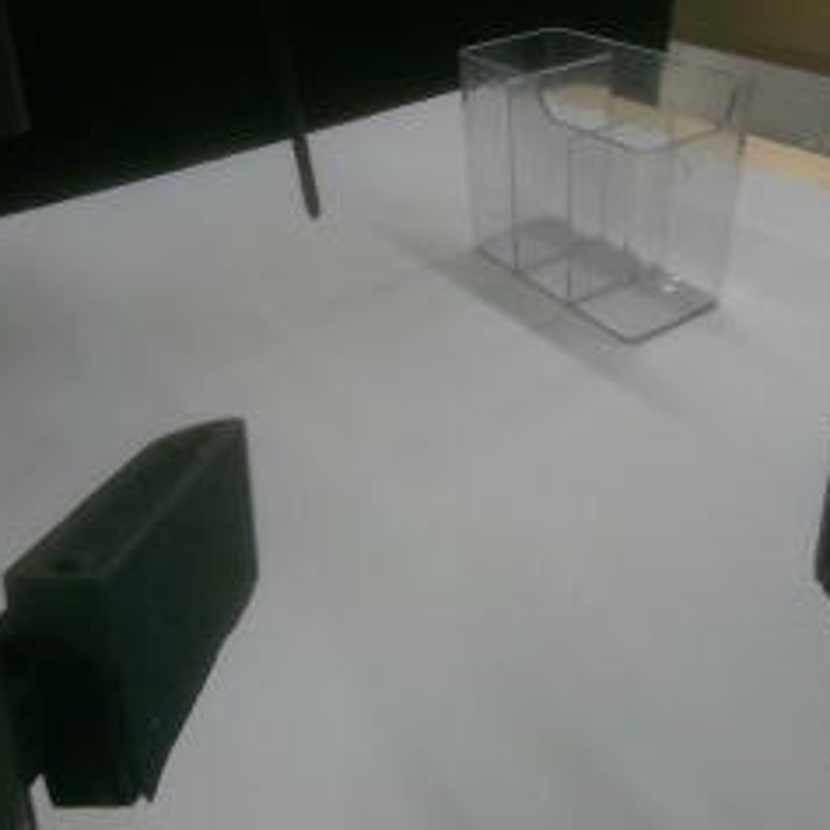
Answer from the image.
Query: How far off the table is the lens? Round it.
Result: About 20 cm
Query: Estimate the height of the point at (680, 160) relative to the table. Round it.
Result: About 8 cm
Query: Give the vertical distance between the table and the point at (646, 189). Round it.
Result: About 7 cm
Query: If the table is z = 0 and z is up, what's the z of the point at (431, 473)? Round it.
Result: About 0 cm
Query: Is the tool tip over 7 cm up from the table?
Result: Yes
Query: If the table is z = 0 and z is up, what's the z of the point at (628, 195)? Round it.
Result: About 7 cm
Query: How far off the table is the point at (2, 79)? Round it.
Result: About 12 cm
